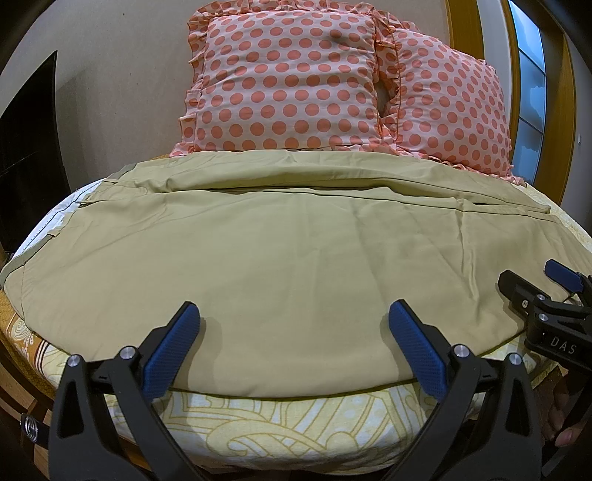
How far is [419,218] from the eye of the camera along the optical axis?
191 millimetres

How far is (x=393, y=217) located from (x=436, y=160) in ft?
1.193

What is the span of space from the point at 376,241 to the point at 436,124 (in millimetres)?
440

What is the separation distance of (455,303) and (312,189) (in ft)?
0.600

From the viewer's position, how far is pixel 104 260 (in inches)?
5.69

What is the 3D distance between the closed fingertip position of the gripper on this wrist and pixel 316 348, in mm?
36

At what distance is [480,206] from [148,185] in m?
0.466

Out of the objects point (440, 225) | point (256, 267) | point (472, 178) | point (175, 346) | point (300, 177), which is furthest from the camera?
point (472, 178)

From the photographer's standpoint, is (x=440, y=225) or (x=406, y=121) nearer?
(x=440, y=225)

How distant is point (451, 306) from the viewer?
4.30 inches

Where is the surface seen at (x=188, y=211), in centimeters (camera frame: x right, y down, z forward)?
(-10.7, -3.2, 21.2)

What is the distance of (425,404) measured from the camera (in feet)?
0.230

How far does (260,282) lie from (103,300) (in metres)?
0.114

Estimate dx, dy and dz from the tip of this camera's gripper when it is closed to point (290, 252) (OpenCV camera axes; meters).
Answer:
(-0.002, -0.028, 0.030)

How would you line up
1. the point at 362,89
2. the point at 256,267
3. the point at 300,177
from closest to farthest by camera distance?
the point at 256,267, the point at 300,177, the point at 362,89

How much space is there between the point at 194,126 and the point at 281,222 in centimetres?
43.8

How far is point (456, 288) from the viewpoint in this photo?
0.120m

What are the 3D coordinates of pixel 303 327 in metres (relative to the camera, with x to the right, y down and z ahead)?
(0.005, 0.043, 0.110)

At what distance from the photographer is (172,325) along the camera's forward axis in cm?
8.4

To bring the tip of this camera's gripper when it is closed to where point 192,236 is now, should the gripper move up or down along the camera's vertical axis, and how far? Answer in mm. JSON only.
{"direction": "up", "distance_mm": 41}

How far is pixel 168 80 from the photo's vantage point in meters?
0.446

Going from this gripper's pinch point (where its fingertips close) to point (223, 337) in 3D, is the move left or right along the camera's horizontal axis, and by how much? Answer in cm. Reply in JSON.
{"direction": "left", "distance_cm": 3.5}

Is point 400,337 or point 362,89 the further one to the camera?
point 362,89

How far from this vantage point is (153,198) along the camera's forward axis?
228mm

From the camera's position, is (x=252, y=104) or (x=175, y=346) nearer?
(x=175, y=346)

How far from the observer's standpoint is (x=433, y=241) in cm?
16.2

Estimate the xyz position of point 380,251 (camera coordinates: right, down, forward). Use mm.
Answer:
(63, 6, 158)
